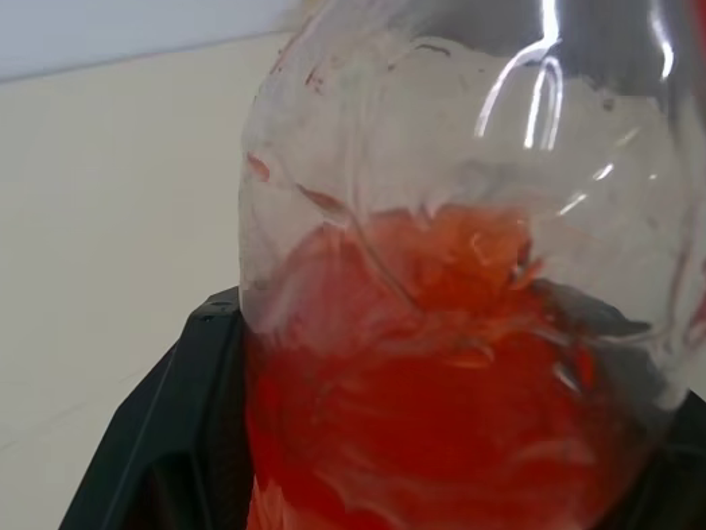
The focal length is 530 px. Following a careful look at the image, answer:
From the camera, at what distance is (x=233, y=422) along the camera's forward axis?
6.9cm

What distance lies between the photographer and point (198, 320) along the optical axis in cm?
7.6

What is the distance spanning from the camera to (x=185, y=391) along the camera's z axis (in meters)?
0.065

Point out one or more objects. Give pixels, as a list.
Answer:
- red drink (426, 436)

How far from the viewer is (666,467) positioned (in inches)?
2.72

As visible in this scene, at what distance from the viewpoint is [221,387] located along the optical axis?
0.218 feet
